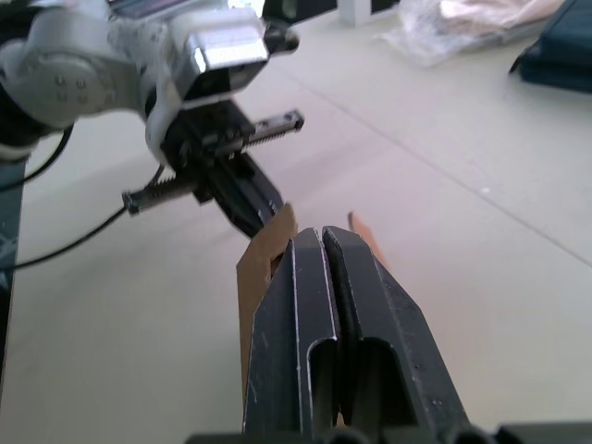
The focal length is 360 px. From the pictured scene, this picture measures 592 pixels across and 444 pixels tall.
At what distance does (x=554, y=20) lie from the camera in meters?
0.380

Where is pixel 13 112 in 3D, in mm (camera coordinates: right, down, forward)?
(-186, -71, 235)

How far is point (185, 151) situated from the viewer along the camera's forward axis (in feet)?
0.674

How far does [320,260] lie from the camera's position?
0.074m

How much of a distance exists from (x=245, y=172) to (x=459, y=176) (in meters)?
0.206

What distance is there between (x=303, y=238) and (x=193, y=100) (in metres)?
0.135

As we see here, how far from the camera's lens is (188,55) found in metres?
0.155

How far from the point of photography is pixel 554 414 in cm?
18.2

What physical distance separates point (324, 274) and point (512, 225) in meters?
0.261

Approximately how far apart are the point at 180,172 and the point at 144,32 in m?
0.089

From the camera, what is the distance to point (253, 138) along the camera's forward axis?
0.214m

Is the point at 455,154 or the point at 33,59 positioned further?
the point at 455,154

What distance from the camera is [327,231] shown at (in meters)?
0.087

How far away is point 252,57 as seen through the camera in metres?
0.163

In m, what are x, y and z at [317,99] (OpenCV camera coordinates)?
(0.028, -0.155, 0.466)

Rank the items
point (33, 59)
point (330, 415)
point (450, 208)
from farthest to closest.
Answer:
point (450, 208)
point (33, 59)
point (330, 415)

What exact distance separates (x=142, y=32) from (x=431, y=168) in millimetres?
257

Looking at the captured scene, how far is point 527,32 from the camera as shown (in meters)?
0.457

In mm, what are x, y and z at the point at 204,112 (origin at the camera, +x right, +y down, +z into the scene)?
(-51, -59, 200)

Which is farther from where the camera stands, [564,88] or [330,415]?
[564,88]

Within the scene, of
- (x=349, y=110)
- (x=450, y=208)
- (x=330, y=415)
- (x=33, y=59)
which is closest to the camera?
(x=330, y=415)

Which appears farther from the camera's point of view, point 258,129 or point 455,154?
point 455,154

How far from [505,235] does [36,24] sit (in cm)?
34.4
